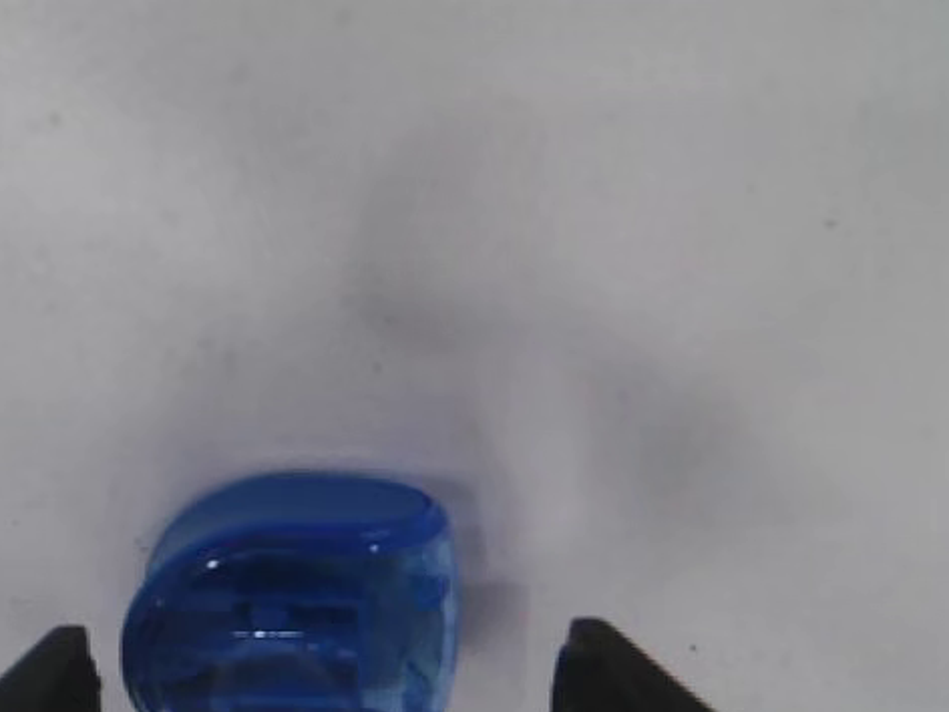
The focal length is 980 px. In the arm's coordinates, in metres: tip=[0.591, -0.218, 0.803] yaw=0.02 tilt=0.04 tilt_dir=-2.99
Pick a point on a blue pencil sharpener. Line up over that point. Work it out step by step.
Blue pencil sharpener: at (294, 628)
Going straight down, the gripper lands at: (320, 650)
Gap right in the image ≈ -0.003 m
Gap up in the image ≈ 0.005 m
Image right, in the arm's axes = (cos(yaw), sin(yaw)) = (cos(0.02), sin(0.02)) = (1.000, 0.020)
Image up, in the arm's axes = (-sin(yaw), cos(yaw)) = (-0.020, 1.000)
Move = gap right · image right + gap up · image up = -0.003 · (1.000, 0.020) + 0.005 · (-0.020, 1.000) = (-0.003, 0.005) m
Target = tip + move = (0.591, -0.218) + (-0.003, 0.005) = (0.588, -0.213) m
Distance to move = √((-0.003)² + 0.005²) = 0.006 m
Lined up before moving (within 0.02 m)? 0.006 < 0.02, so yes
